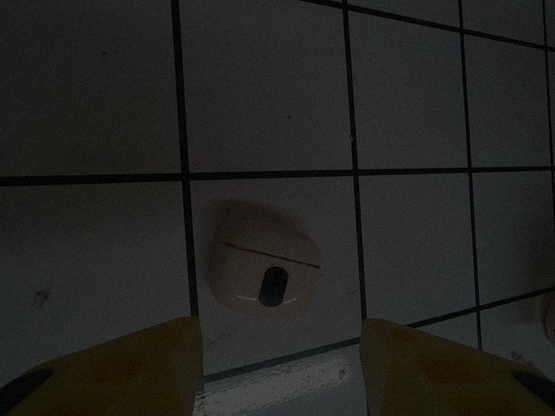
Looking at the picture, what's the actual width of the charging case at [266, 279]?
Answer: 2.0 inches
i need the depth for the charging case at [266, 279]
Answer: 6.2 inches
